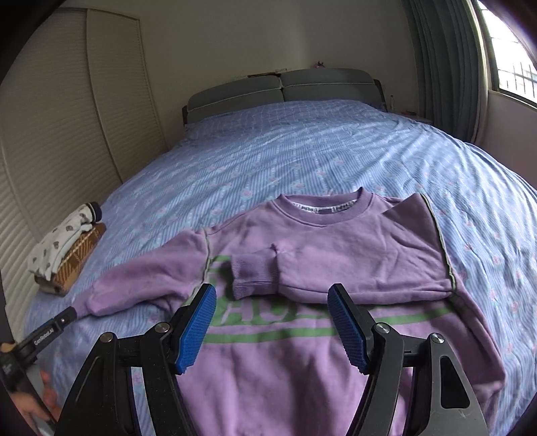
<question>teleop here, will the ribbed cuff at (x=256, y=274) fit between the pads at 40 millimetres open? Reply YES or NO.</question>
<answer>NO</answer>
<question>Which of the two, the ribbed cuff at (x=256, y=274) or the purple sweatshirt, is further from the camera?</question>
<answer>The ribbed cuff is further away.</answer>
